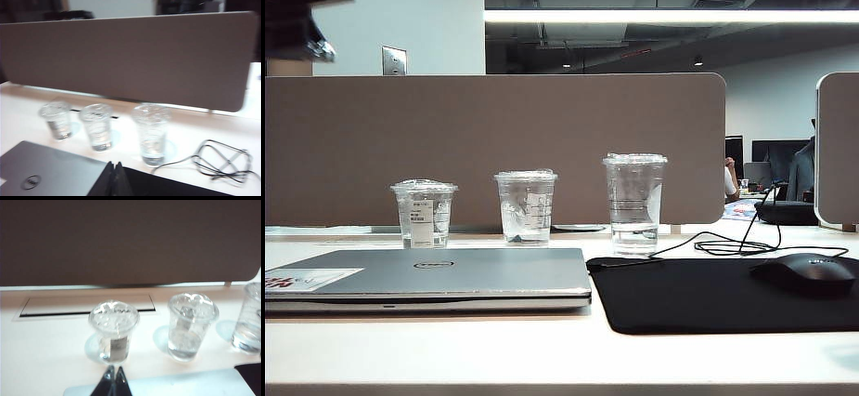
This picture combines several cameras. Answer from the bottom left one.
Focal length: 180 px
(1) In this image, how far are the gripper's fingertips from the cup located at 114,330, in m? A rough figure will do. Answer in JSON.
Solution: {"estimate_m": 0.23}
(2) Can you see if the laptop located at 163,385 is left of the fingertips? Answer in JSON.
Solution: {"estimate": false}
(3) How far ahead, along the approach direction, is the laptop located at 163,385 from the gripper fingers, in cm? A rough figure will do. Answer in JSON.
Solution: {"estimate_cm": 15}
